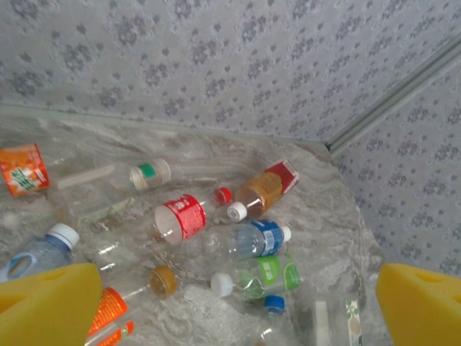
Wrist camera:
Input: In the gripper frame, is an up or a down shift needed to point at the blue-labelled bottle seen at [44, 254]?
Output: down
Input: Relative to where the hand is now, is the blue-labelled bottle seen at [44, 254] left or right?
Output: left
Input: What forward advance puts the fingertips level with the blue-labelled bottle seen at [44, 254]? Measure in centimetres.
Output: about 16.9 centimetres
